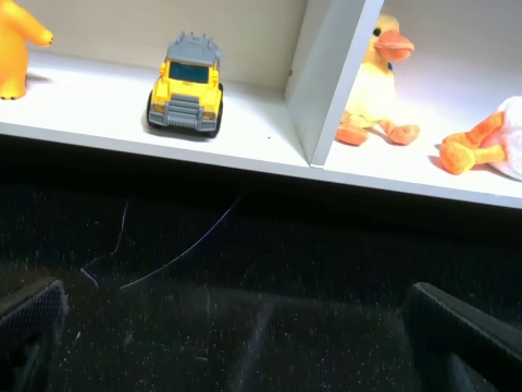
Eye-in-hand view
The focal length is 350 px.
Q1. Before I do anything, I need to know how wide the truck is. I need it in centimetres.
A1. approx. 5.3 cm

Q2. Give me the range from the camera to the truck. I need it in centimetres.
A2. approx. 27.8 cm

